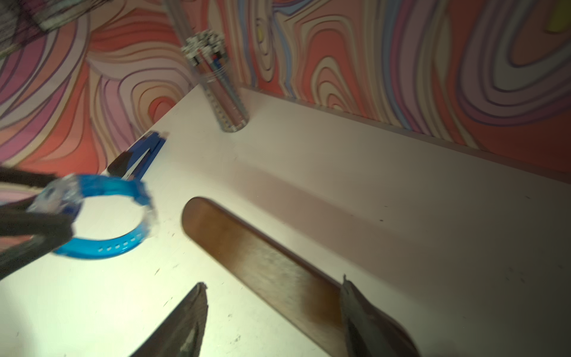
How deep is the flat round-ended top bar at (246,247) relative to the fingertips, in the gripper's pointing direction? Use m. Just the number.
0.085
